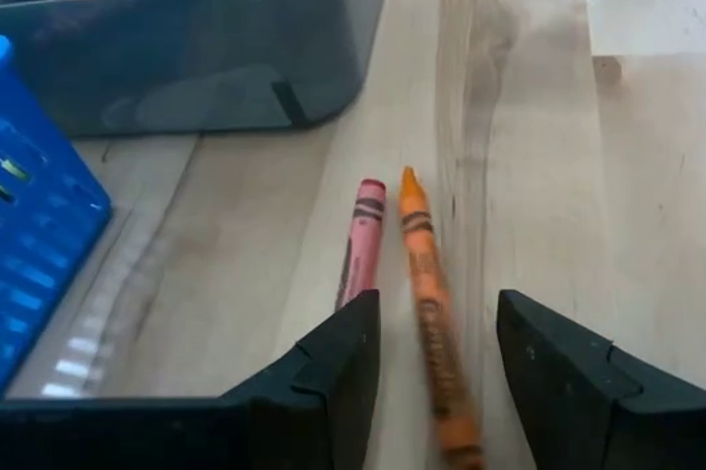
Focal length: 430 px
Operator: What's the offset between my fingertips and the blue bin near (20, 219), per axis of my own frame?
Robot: 4.5 inches left, 0.8 inches up and 0.6 inches forward.
